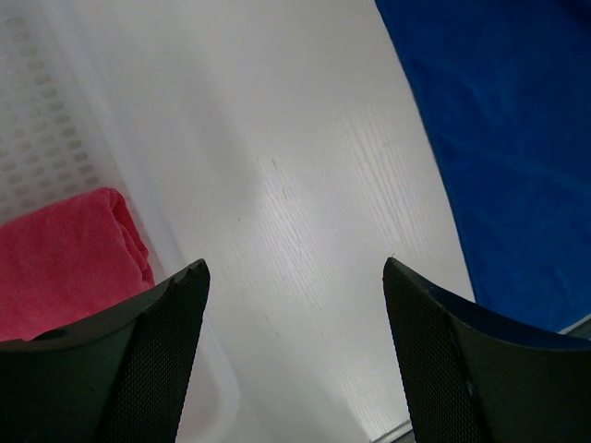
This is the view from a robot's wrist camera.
Can you estimate how far the point at x=128, y=416 is from the pink-red towel at x=64, y=254? [cm] Tell me briefly.
Roughly 18.7 cm in a straight line.

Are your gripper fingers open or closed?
My gripper fingers are open, with a wide gap between them.

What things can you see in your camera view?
I can see a pinkish-red cloth in a whitish translucent bin, a blue cloth, a white surface and my two dark gripper fingers.

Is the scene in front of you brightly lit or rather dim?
The scene is rather dim, with soft shadows on the white surface.

What's the z-distance of the pink-red towel at x=64, y=254 from the camera? [cm] Tell me briefly.
Roughly 22.9 cm from the viewpoint.

